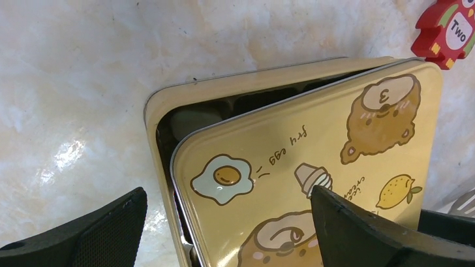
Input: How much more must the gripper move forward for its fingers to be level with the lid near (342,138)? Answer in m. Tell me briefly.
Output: 0.035 m in the pointing direction.
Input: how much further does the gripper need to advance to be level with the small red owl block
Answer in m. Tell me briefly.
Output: I'd say 0.153 m.
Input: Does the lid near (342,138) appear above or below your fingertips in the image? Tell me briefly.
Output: The lid near (342,138) appears above the fingertips in the image.
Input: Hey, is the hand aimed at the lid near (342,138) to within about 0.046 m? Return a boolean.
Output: False
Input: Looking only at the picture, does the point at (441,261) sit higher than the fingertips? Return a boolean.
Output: False.
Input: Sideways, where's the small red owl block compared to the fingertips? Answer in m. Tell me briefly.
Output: Estimate: 0.183 m to the right.
